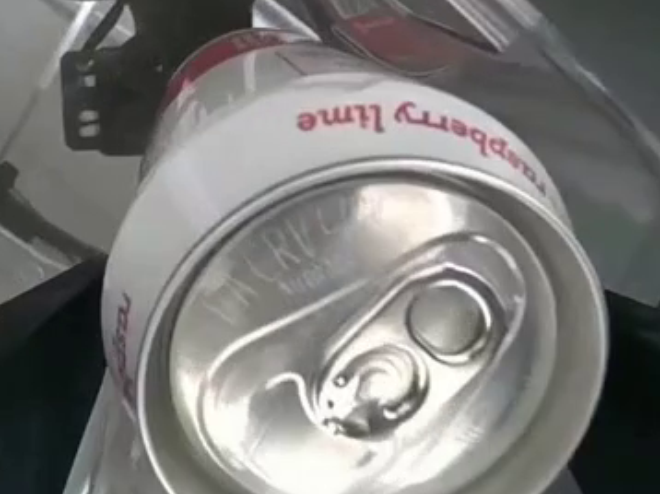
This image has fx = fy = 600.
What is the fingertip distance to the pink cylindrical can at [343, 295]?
~0.023 metres
